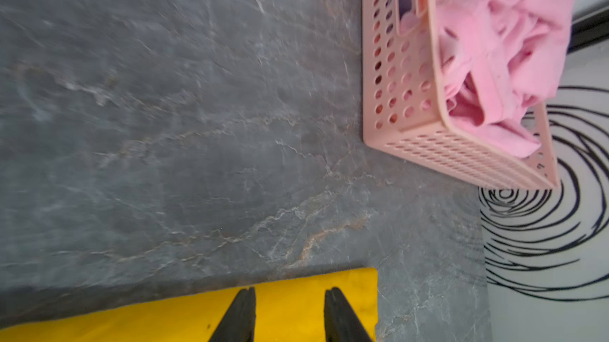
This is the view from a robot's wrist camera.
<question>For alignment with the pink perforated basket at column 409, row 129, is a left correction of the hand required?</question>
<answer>no</answer>
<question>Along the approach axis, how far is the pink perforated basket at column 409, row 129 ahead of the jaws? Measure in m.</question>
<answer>Projected onto the approach axis, the distance from the fingertips to the pink perforated basket at column 409, row 129 comes to 0.124 m.</answer>
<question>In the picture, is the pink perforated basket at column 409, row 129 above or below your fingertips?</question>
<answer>The pink perforated basket at column 409, row 129 appears above the fingertips in the picture.</answer>
